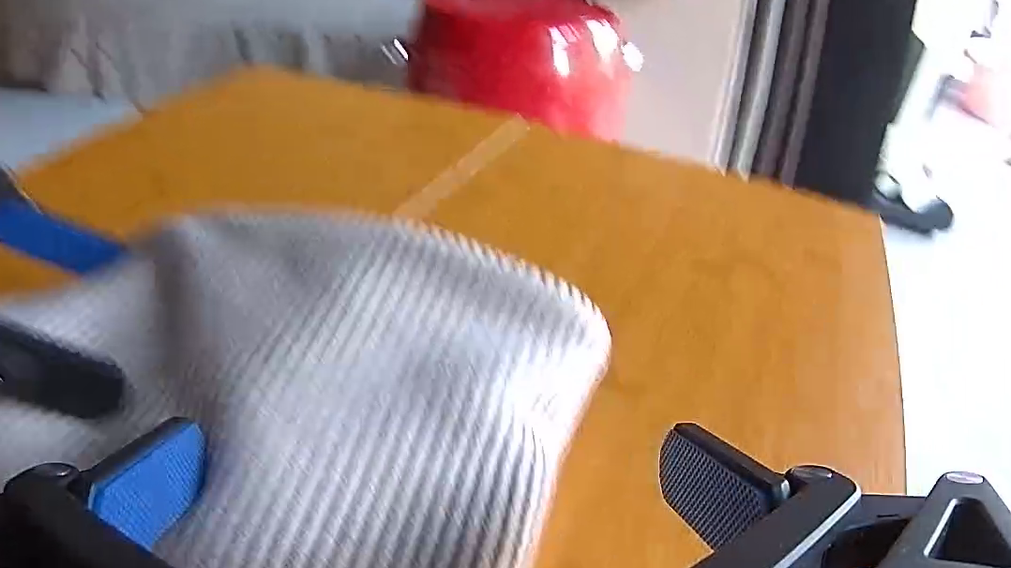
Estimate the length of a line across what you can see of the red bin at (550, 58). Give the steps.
True size ≈ 24.5 cm
Opposite edges: (419, 22), (630, 81)
Size in the image = sqrt((630 - 419)^2 + (81 - 22)^2) = 219 px
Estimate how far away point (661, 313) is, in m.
0.312
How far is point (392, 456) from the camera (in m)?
0.151
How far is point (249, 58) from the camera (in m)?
1.211
